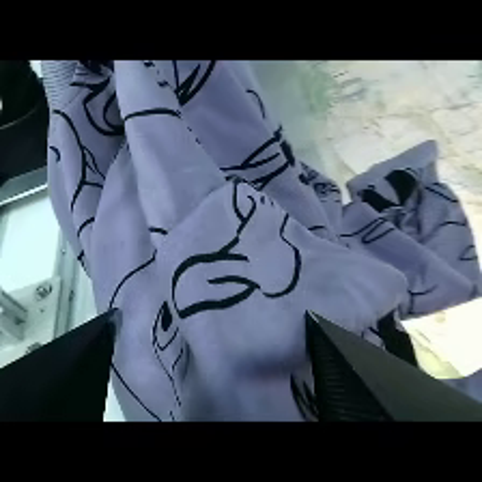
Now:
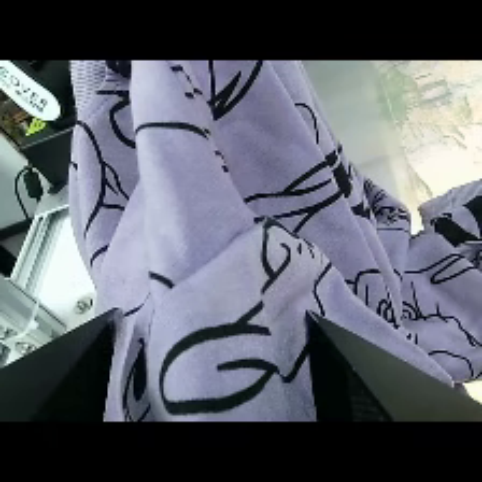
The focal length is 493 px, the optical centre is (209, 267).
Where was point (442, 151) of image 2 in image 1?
[361, 141]
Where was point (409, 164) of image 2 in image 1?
[336, 153]
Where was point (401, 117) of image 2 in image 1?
[325, 111]
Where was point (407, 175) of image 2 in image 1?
[334, 161]
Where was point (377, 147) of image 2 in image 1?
[307, 138]
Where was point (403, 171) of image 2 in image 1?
[330, 158]
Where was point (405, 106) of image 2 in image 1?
[328, 101]
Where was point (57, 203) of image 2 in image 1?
[2, 197]
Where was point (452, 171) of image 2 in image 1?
[371, 157]
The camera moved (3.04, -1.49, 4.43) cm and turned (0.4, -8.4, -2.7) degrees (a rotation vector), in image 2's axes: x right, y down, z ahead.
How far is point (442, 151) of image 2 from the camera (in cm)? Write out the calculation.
In image 1: (361, 141)
Lens distortion: small
Without the rotation = (361, 141) rotated by (-0.4, 8.4, 2.7) degrees = (450, 147)
Shift in x = 450 − 442 = 8 px, too small to triangulate
Depth by eye ≈ 42.5 cm
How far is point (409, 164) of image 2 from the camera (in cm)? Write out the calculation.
In image 1: (336, 153)
Lens distortion: small
Without the rotation = (336, 153) rotated by (-0.4, 8.4, 2.7) degrees = (422, 159)
Shift in x = 422 − 409 = 13 px
Pixels from centre = 422 − 209 = 213 px
Depth = (focal length × move right − pixels from centre × move ahead) / shift = (493 × 3.04 − 213 × 4.43) / 13 = (1498.72 − 943.59) / 13 = 555.13 / 13 = 42.7 cm
